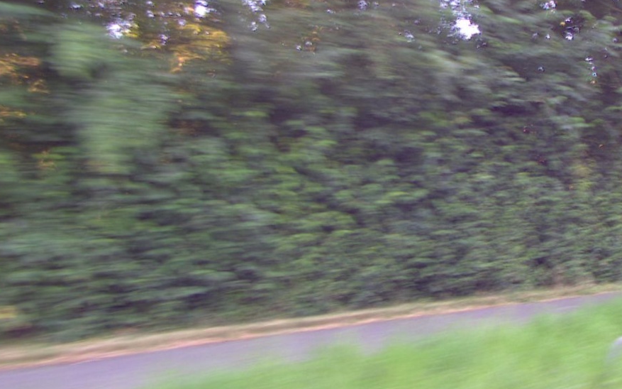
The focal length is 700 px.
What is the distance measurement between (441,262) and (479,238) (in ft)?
2.14

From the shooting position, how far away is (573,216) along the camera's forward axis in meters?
12.4

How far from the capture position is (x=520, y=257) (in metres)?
11.7

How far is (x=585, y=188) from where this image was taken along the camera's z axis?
12.6 metres

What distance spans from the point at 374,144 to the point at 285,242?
6.17 ft

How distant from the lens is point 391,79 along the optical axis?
9346 millimetres

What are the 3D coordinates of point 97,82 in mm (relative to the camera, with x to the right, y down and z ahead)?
(-2059, -1044, 7209)

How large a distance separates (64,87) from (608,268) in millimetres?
10307

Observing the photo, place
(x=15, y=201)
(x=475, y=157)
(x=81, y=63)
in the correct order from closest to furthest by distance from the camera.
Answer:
(x=81, y=63), (x=15, y=201), (x=475, y=157)

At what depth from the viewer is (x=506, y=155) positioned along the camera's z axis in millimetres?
11456

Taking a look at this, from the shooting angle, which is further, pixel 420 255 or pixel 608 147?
pixel 608 147

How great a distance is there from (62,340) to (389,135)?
464cm

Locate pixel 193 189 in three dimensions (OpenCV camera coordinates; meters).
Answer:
(-1.34, -0.06, 8.38)

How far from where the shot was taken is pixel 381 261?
9833 mm

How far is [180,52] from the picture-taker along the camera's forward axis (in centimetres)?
815

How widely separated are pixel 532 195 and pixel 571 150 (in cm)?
103

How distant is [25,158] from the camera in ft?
25.7

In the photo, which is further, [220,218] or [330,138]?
[330,138]

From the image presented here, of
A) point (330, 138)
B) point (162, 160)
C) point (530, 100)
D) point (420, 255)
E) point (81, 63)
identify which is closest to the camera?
point (81, 63)

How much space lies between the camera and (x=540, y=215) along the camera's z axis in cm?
1210

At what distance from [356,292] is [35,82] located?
4774 mm

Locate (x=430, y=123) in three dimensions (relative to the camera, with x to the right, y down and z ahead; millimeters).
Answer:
(1718, -986, 9997)

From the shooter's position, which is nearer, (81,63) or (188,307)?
(81,63)
